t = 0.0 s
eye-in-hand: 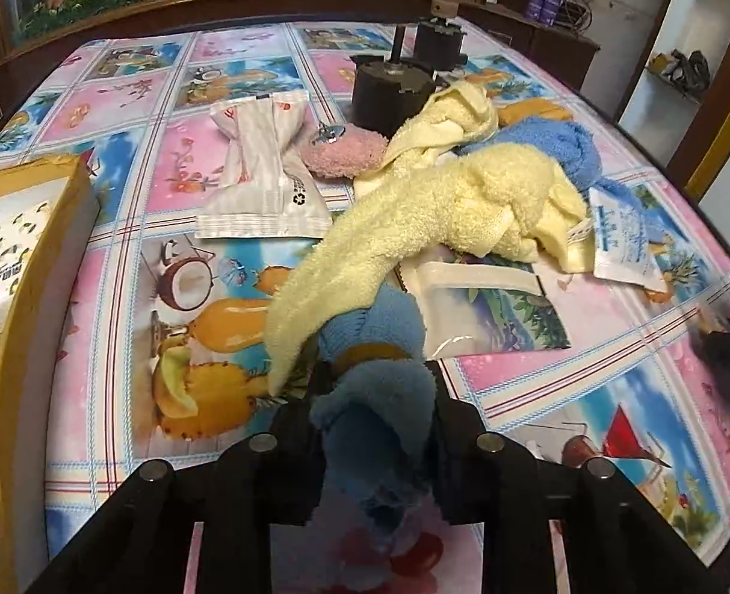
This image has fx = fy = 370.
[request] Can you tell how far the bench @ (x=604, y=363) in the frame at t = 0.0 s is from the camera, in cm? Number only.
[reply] 17.2
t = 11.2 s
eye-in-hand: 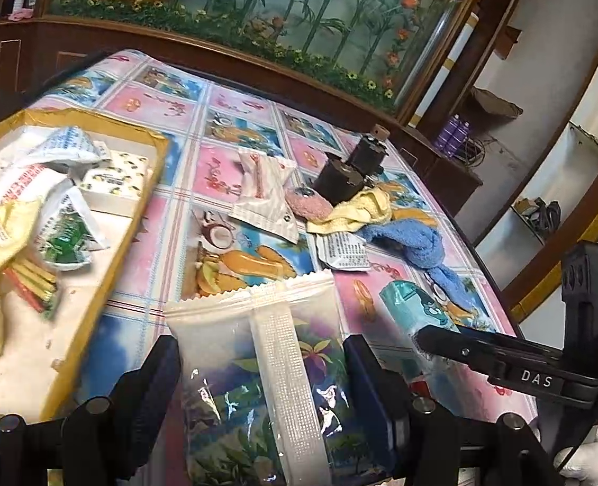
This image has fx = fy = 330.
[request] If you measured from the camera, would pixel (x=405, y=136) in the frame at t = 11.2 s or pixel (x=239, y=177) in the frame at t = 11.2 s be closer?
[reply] pixel (x=239, y=177) in the frame at t = 11.2 s
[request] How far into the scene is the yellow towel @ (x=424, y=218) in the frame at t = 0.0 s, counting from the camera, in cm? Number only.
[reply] 15.7
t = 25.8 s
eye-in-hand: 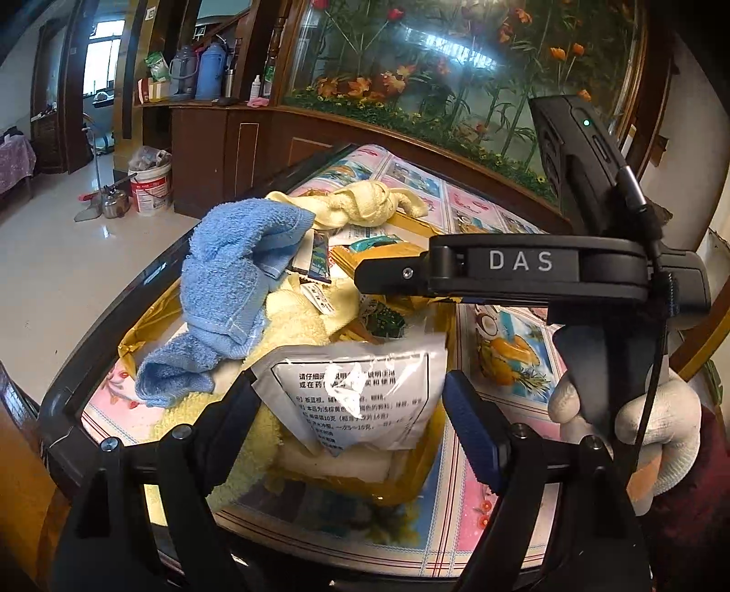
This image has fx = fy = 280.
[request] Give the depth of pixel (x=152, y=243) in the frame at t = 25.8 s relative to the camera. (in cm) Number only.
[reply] 128.8
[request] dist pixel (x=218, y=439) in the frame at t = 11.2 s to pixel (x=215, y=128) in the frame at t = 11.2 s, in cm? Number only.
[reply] 45.8
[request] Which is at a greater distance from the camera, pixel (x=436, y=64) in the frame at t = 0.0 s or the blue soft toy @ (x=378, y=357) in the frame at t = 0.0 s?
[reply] pixel (x=436, y=64) in the frame at t = 0.0 s
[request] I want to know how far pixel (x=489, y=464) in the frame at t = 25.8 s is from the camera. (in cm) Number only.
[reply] 6.3
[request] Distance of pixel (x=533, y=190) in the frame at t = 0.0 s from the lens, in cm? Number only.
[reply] 16.7
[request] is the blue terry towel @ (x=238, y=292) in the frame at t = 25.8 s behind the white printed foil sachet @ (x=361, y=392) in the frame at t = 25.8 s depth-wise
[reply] yes
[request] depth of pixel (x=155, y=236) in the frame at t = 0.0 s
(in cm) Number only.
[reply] 18.8
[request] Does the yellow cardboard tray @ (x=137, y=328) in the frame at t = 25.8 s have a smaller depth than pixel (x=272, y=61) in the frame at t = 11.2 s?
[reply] yes
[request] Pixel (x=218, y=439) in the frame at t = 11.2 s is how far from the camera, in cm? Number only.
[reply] 9.4
